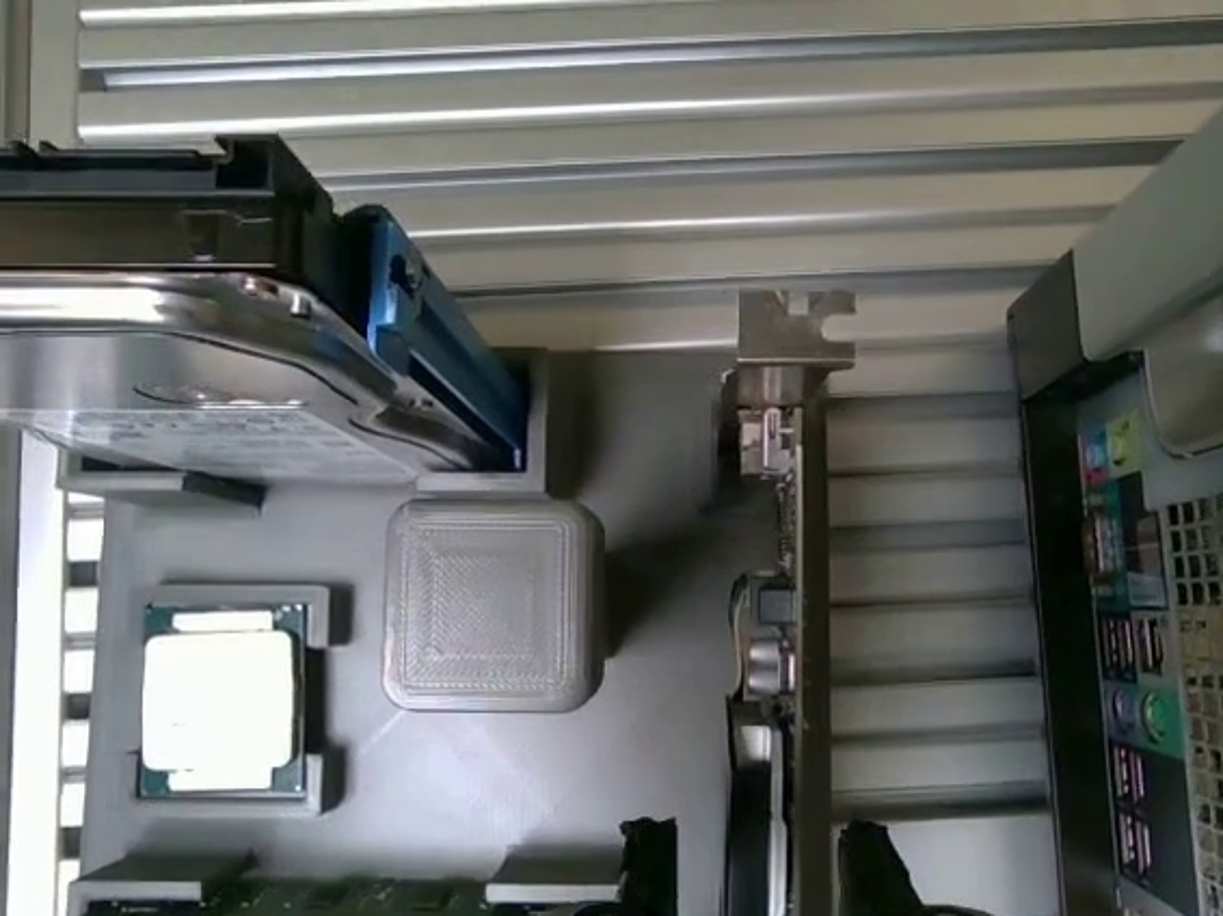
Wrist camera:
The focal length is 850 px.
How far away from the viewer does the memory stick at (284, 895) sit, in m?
0.23 m
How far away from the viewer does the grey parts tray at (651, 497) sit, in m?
0.26 m
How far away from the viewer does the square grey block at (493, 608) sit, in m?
0.11 m
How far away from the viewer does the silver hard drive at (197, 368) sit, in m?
0.13 m
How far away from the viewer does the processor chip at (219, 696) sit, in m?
0.24 m
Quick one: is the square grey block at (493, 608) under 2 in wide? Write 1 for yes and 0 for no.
1
